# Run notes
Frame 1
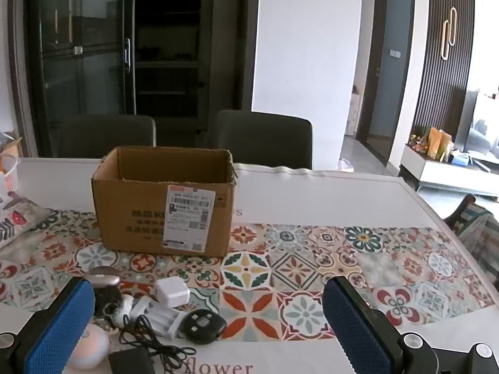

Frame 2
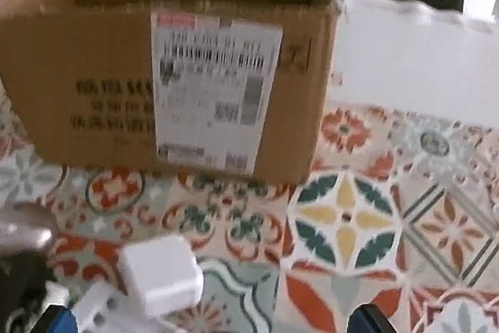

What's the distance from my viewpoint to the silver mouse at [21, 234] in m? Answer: 0.271 meters
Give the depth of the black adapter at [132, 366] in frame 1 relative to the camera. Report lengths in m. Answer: 0.309 meters
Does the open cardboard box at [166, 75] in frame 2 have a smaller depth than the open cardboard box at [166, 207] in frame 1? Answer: yep
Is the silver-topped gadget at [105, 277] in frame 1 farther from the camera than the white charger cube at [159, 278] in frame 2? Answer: yep
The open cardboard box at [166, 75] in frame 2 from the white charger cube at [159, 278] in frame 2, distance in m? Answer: 0.125 meters
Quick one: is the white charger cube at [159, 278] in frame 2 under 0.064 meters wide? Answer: yep
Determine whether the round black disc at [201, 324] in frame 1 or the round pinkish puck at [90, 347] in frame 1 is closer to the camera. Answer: the round pinkish puck
